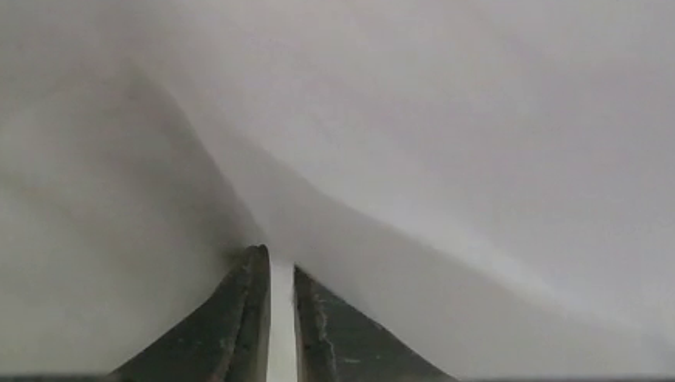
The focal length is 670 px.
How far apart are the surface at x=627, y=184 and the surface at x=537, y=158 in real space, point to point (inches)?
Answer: Approx. 1 in.
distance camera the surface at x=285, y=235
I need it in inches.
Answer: Approx. 6 in.
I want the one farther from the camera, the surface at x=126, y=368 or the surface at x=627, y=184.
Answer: The surface at x=627, y=184.
